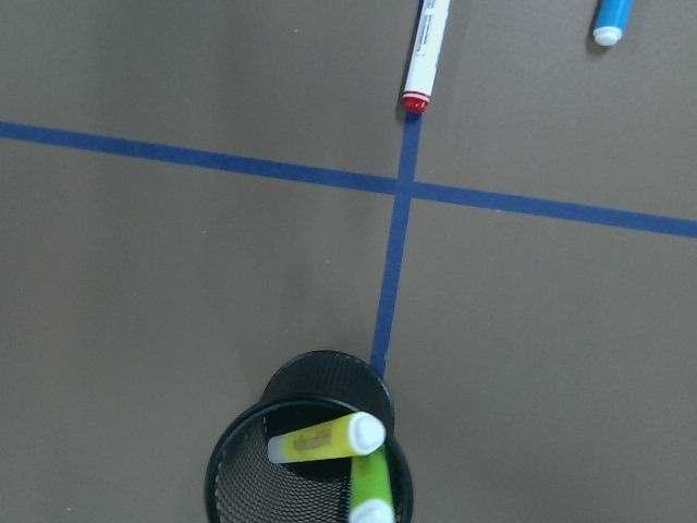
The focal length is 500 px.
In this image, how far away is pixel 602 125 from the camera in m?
0.298

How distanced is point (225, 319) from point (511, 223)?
185mm

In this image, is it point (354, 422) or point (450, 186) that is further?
point (450, 186)

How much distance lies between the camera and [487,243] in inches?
11.99

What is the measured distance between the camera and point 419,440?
0.313m

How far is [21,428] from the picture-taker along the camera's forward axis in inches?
12.79

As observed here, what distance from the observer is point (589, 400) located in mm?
306

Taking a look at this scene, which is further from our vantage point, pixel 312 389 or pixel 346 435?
pixel 312 389

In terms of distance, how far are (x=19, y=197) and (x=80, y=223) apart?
4.3 centimetres

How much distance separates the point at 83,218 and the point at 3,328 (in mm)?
89

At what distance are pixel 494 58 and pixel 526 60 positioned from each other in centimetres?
1.9

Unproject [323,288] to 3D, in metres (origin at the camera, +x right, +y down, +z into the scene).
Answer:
(-0.015, 0.018, 0.311)

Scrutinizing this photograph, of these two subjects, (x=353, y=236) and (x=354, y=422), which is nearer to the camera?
(x=354, y=422)

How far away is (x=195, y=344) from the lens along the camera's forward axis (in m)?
0.317

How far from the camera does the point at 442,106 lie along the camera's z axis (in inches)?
11.88

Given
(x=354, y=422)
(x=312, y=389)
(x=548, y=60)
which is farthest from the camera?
(x=548, y=60)

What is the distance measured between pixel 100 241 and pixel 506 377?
26.7 centimetres

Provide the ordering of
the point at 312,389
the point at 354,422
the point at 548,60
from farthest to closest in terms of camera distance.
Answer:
the point at 548,60 → the point at 312,389 → the point at 354,422

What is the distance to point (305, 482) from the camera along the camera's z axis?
289 mm

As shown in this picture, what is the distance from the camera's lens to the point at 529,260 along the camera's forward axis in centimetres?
30.4

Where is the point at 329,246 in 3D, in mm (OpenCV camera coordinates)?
(-12, -8, 309)

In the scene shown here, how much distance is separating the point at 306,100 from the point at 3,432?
289 millimetres

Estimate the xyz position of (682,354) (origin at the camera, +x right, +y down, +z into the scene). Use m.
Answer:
(0.201, 0.057, 0.302)
